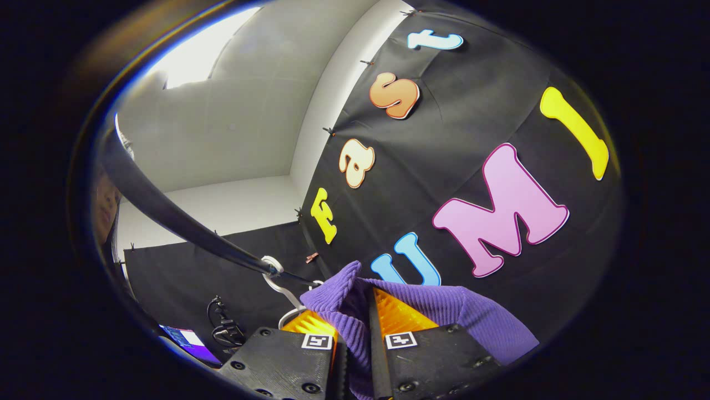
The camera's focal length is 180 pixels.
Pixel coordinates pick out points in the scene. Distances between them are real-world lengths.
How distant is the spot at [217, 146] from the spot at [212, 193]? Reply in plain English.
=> Measured point to point, the spot at [212, 193] and the spot at [217, 146] are 0.853 m apart.
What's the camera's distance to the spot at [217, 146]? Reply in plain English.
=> The camera is separated from the spot at [217, 146] by 1.626 m.
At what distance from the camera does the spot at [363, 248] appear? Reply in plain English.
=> From the lens, the spot at [363, 248] is about 0.796 m away.
